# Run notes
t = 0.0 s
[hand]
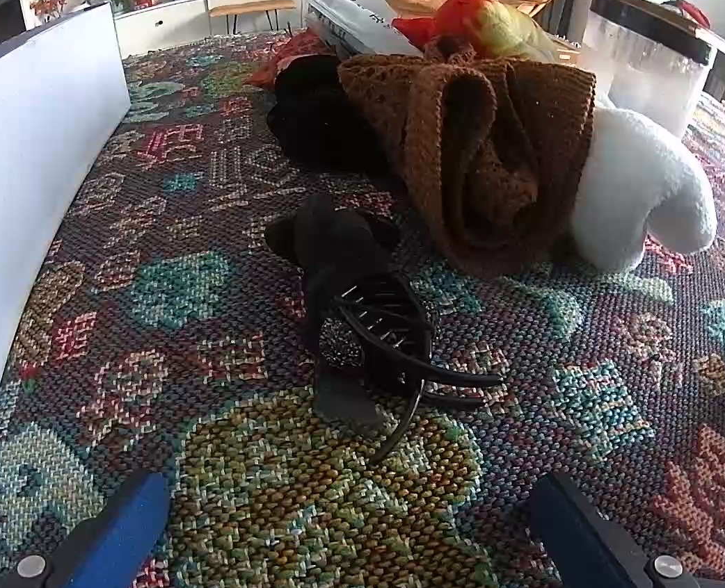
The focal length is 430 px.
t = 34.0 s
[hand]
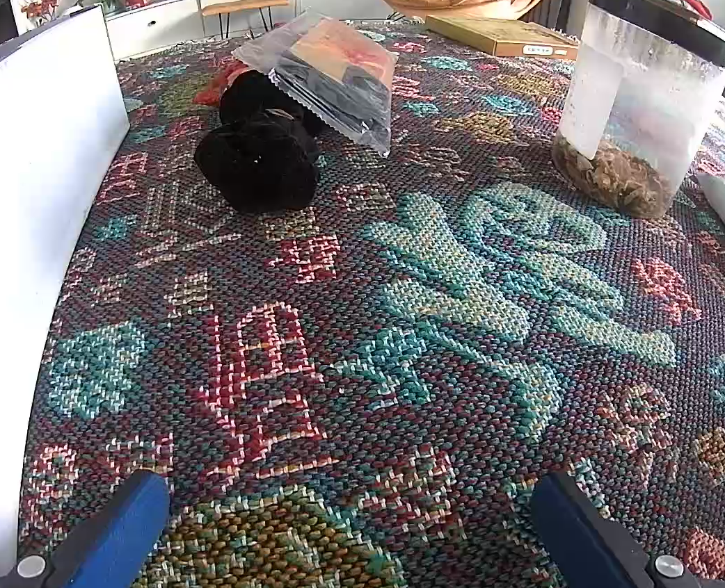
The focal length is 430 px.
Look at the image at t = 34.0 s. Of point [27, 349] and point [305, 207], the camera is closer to point [27, 349].
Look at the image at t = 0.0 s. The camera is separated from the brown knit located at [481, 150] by 6 inches.
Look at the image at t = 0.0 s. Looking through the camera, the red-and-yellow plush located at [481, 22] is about 7 inches away.
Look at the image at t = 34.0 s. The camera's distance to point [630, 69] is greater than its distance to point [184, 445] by 2 inches.
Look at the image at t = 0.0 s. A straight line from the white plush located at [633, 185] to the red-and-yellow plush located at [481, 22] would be 4 inches long.
